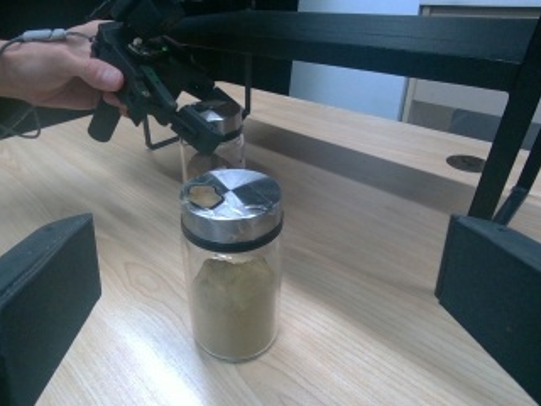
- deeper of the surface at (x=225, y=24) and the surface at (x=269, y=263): the surface at (x=225, y=24)
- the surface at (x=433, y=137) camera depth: 68 cm
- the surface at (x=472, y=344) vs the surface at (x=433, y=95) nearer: the surface at (x=472, y=344)
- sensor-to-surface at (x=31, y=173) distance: 55 cm
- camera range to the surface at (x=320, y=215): 45 cm
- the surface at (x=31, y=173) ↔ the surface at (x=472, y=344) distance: 62 cm
